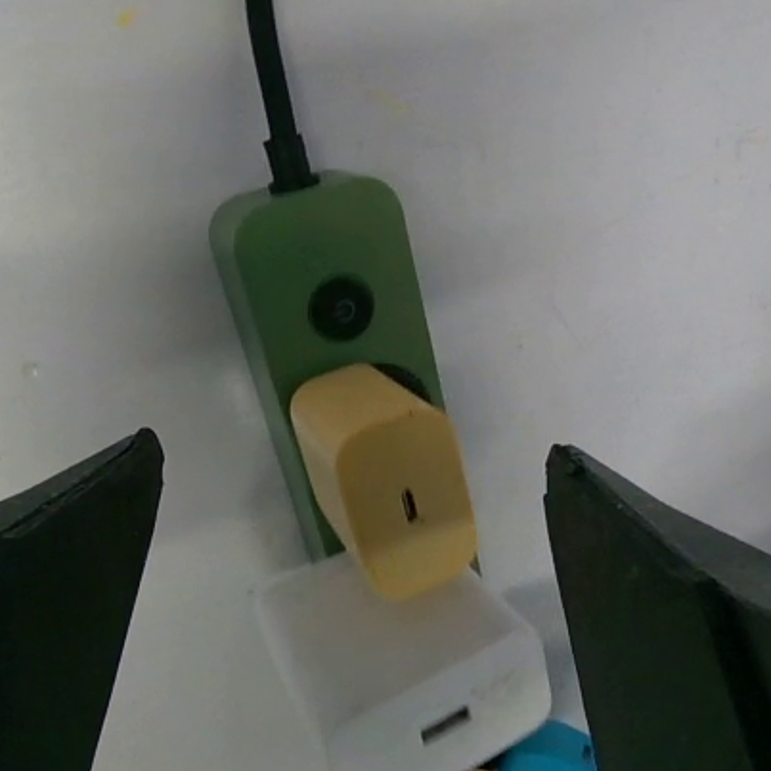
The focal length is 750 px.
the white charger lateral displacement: right: 0.015 metres
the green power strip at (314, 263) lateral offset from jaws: left: 0.011 metres
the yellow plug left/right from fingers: right: 0.005 metres
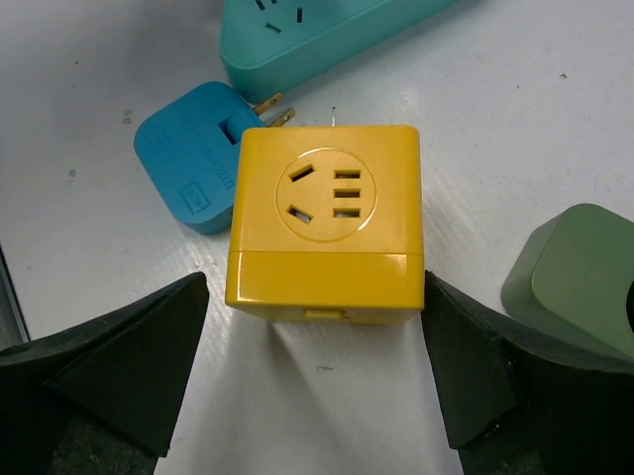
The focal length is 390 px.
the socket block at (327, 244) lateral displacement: right: 0.006 metres
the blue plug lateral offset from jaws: left: 0.059 metres
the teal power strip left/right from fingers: left: 0.016 metres
